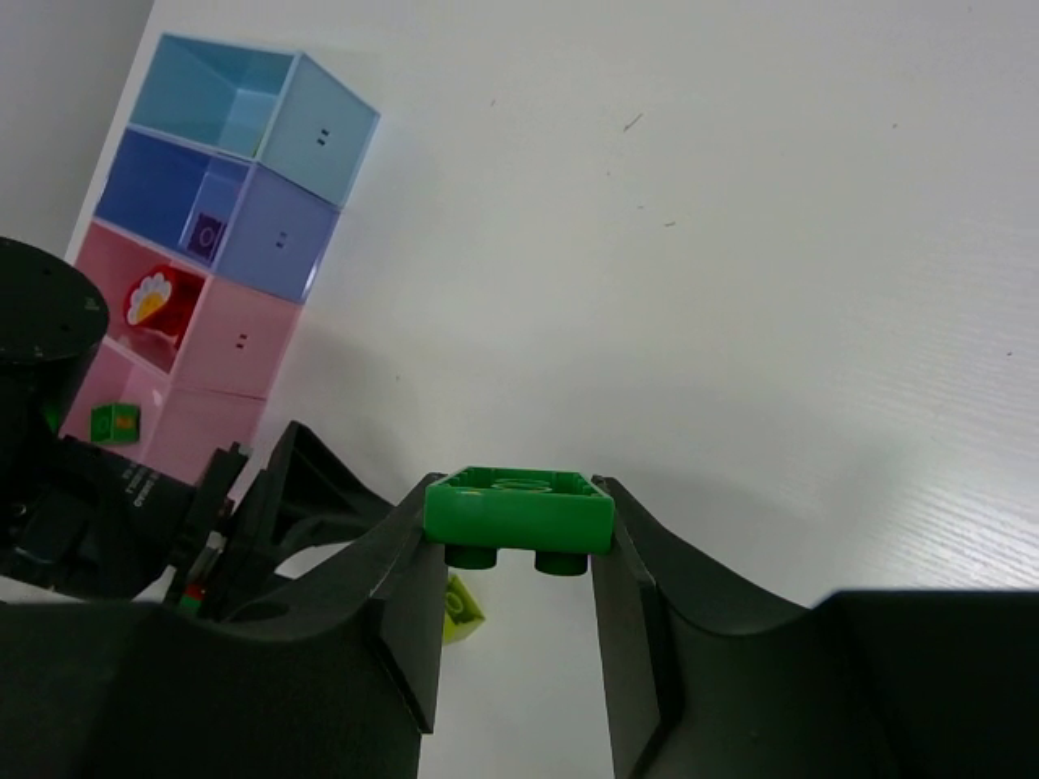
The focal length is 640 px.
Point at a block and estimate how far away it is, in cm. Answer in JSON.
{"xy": [114, 421], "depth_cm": 50.2}
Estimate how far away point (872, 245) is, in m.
0.30
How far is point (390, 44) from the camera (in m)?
0.46
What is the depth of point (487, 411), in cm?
37.8
